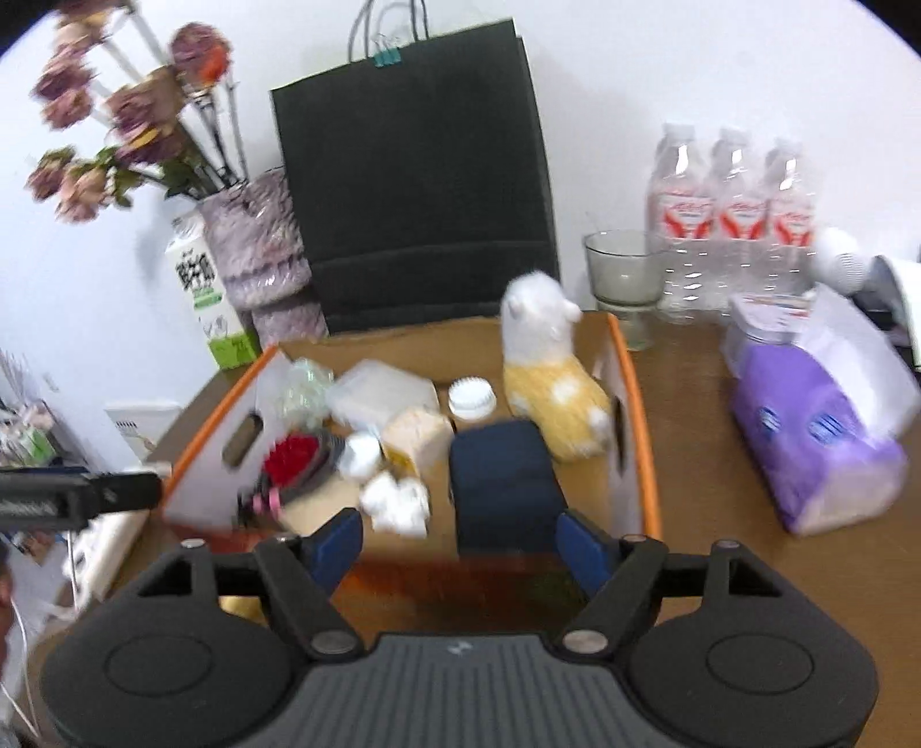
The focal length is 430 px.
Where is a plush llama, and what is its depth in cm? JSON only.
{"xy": [548, 388], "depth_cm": 29.5}
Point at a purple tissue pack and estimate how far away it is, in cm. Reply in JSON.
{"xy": [798, 461], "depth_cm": 20.4}
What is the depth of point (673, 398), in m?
0.337
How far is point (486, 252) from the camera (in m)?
0.364
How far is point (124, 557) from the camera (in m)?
0.297
